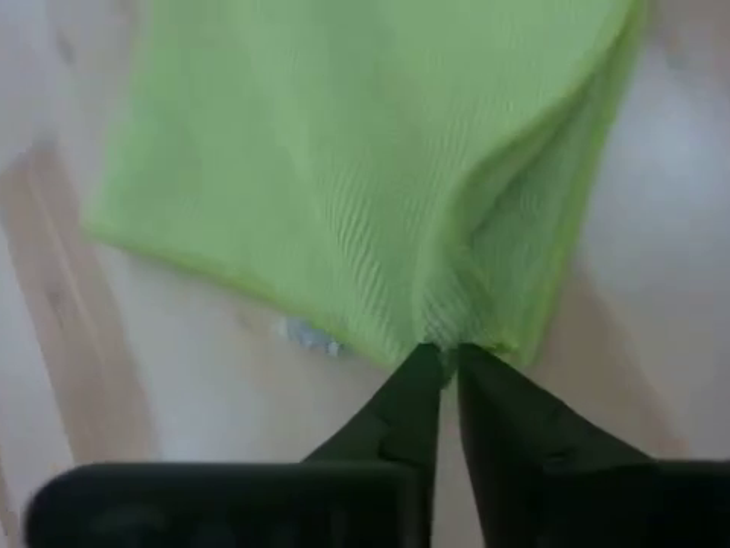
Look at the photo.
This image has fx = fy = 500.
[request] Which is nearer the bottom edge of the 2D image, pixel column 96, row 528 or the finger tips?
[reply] Pixel column 96, row 528.
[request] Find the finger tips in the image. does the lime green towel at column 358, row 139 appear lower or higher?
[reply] Higher.
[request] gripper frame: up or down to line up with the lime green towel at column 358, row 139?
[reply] Up.
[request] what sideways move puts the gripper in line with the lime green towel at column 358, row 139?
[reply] 0.022 meters left.
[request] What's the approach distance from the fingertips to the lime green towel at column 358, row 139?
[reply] About 0.043 meters.
